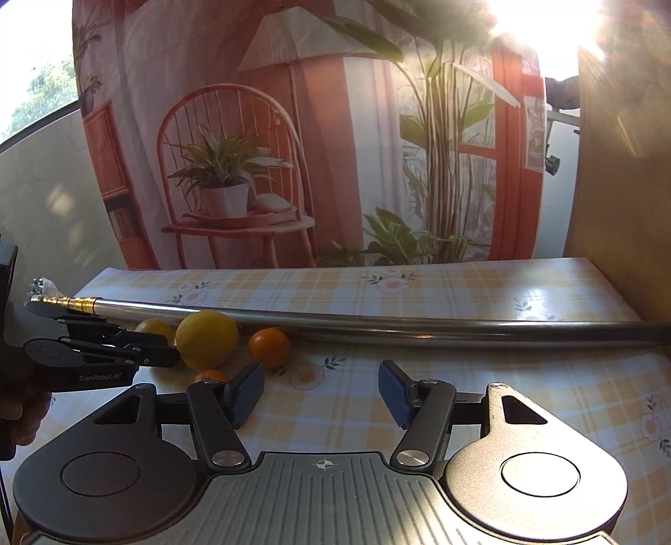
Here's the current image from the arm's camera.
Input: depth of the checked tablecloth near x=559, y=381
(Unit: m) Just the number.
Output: 0.207
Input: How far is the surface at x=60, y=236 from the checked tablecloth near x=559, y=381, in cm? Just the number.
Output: 153.4
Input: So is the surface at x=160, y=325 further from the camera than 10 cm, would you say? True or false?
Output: True
